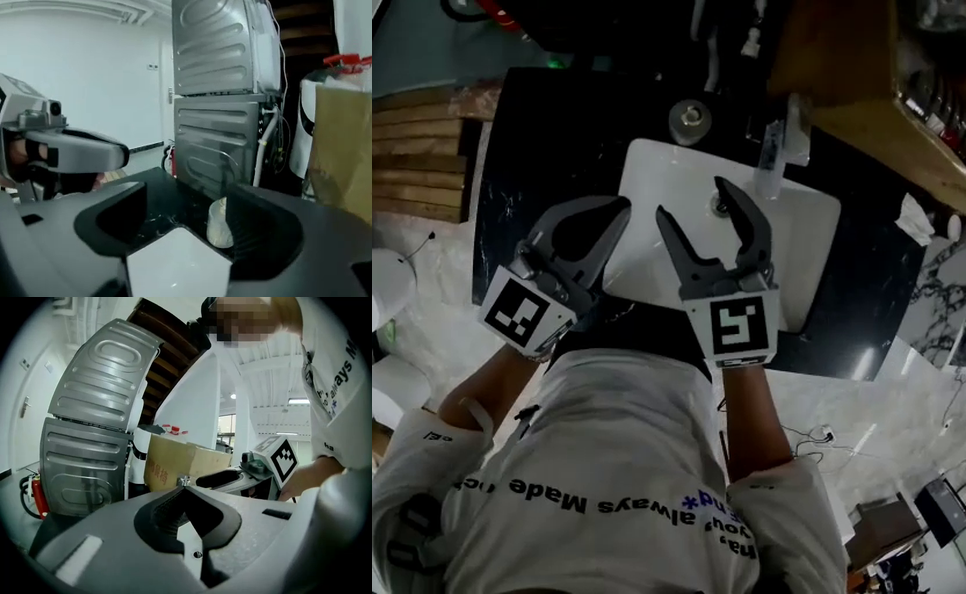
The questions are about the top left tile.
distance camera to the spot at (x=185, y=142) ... 2.5 feet
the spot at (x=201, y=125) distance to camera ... 2.1 feet
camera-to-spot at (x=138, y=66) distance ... 5.9 feet
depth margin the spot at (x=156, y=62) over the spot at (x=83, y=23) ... 3.2 feet
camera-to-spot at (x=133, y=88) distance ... 6.2 feet
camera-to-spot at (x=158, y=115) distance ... 7.7 feet
